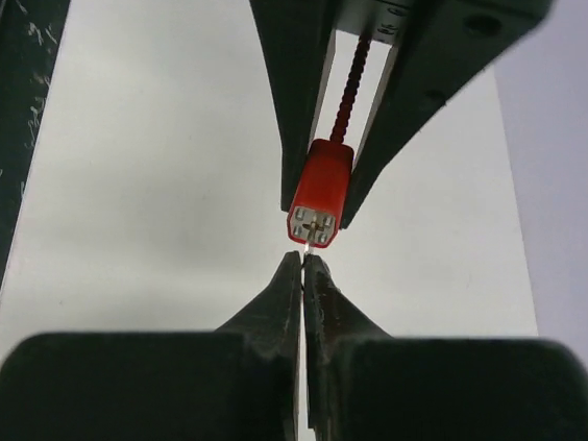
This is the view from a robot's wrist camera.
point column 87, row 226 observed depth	30.9 cm.
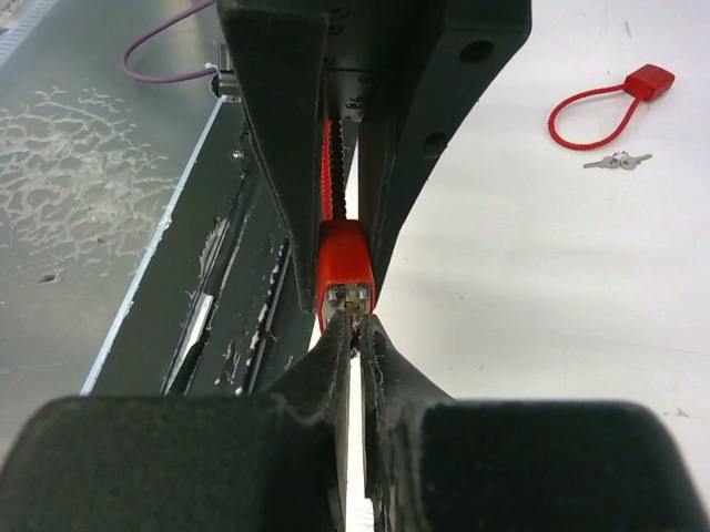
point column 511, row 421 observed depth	3.3 cm.
